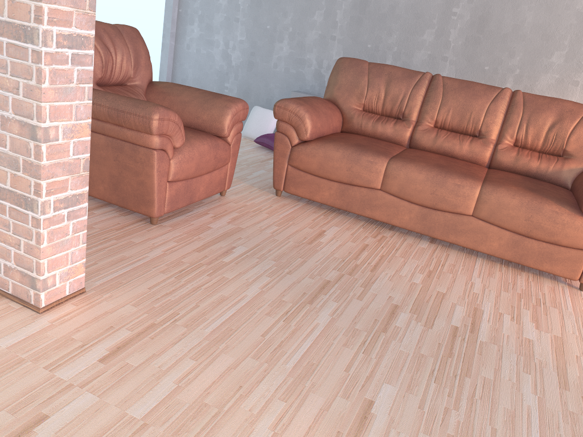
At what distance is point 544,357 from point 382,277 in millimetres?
786

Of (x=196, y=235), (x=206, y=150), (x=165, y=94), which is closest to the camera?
(x=196, y=235)

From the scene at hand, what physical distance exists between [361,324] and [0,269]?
1365 millimetres

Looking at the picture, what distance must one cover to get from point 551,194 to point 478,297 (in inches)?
34.4

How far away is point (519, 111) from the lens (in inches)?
133

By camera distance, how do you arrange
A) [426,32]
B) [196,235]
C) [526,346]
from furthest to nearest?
[426,32], [196,235], [526,346]

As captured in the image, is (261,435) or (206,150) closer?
(261,435)

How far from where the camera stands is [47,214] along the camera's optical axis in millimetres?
1650

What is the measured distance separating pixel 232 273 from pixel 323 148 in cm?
125

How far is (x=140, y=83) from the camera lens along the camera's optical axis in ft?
10.2

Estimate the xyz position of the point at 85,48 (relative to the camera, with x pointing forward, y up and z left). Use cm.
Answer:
(159, 54, 65)

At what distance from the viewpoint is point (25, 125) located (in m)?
1.56

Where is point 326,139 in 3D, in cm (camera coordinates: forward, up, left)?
(334, 52, -23)

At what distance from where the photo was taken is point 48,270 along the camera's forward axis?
5.66 ft

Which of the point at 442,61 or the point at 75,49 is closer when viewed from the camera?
the point at 75,49

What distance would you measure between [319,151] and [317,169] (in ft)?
0.38

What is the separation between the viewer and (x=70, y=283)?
184 cm

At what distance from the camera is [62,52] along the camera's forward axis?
4.99 ft

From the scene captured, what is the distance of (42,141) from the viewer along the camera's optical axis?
61.0 inches

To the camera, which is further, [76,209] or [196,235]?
[196,235]

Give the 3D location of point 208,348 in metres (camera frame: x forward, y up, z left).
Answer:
(1.73, -0.45, 0.28)

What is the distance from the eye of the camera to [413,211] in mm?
3077

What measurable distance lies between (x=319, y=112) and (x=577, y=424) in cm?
234
